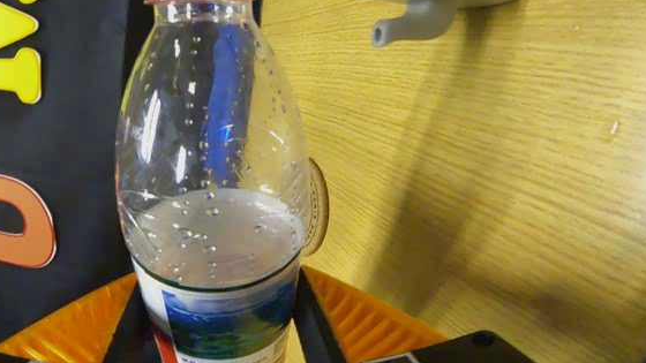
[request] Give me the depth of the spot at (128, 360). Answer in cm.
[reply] ~9.3 cm
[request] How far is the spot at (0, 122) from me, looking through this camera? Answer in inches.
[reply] ~18.3 in
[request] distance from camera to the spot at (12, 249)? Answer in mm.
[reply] ~581 mm
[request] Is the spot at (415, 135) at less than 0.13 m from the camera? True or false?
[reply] False
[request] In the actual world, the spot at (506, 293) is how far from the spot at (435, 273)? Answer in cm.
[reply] ~5.6 cm
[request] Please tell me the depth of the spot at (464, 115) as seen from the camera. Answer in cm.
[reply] ~20.0 cm
